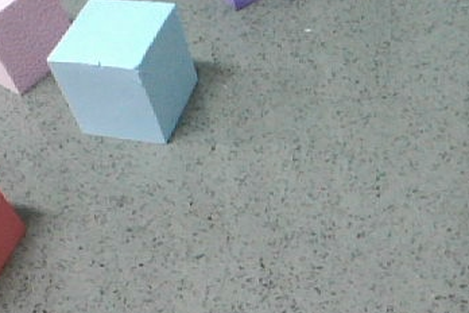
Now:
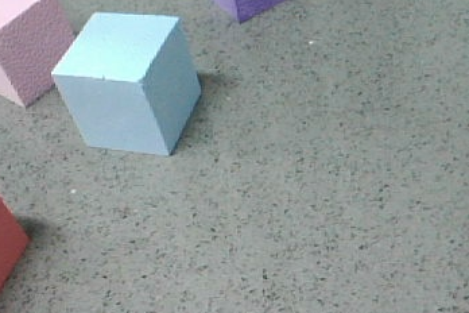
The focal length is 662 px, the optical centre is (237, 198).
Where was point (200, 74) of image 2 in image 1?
[196, 62]
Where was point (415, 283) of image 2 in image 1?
[412, 272]
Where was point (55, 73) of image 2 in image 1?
[51, 60]
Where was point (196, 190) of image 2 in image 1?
[192, 179]
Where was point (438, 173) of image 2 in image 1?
[435, 161]
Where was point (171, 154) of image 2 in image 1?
[168, 142]
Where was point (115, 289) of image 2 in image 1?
[112, 277]
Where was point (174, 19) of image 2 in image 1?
[170, 6]
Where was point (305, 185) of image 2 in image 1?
[302, 173]
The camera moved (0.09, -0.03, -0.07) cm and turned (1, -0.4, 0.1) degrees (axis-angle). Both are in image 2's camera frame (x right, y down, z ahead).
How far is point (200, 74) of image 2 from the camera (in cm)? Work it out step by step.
Same point in image 1: (196, 62)
Lens distortion: small
With the camera's turn undone = (196, 62) rotated by (-1, 0.4, -0.1) degrees = (201, 74)
Parallax in x = 201 - 200 = 1 px, too small to triangulate
Depth by eye ≈ 45.7 cm
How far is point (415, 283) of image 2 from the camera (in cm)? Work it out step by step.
Same point in image 1: (412, 272)
Lens distortion: small
With the camera's turn undone = (412, 272) rotated by (-1, 0.4, -0.1) degrees = (417, 284)
Parallax in x = 417 - 415 = 2 px, too small to triangulate
Depth by eye ≈ 32.4 cm
